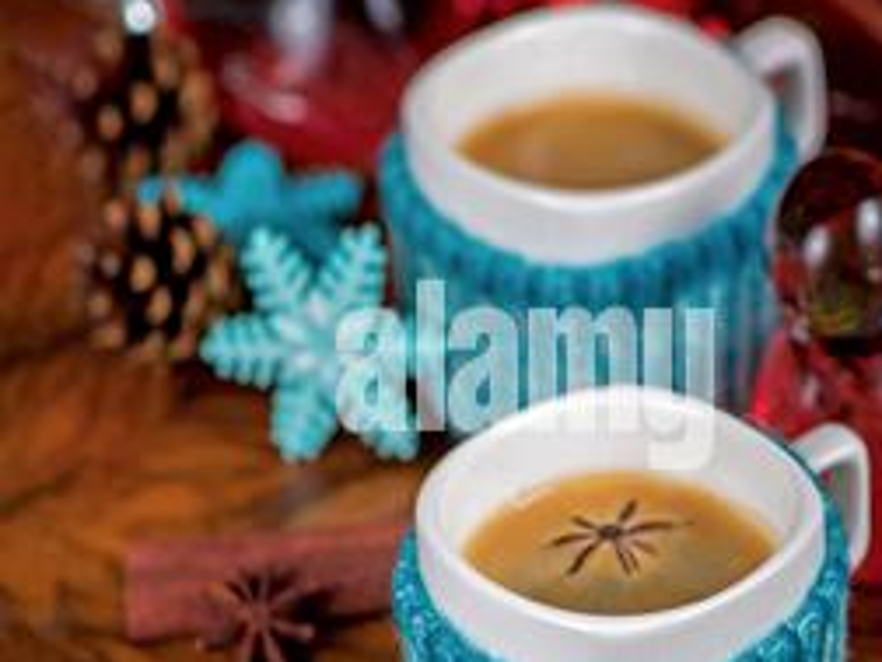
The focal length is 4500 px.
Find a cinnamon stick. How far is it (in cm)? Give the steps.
Location: (218, 558)
Edges: (124, 590), (397, 551)
Span in the image = √((397 - 124)² + (590 - 551)²) = 276 px
Real span ≈ 6.1 cm
Depth = focal length · real span / span in the image = 4500 · 6.1 / 276 = 99.5 cm
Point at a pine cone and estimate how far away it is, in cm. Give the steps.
Location: (141, 106)
Edges: (113, 190), (166, 29)
Span in the image = √((166 - 113)² + (190 - 29)²) = 169 px
Real span ≈ 4.1 cm
Depth = focal length · real span / span in the image = 4500 · 4.1 / 169 = 109.2 cm
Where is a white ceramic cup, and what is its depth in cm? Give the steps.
Location: (635, 450)
Edges: (421, 558), (866, 502)
Span in the image = √((866 - 421)² + (558 - 502)²) = 449 px
Real span ≈ 9.1 cm
Depth = focal length · real span / span in the image = 4500 · 9.1 / 449 = 91.2 cm
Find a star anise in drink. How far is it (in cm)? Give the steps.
Location: (614, 537)
Edges: (551, 544), (680, 523)
Span in the image = √((680 - 551)² + (544 - 523)²) = 131 px
Real span ≈ 2.7 cm
Depth = focal length · real span / span in the image = 4500 · 2.7 / 131 = 92.7 cm
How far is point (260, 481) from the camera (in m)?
1.028
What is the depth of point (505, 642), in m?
0.887
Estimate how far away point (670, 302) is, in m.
1.004
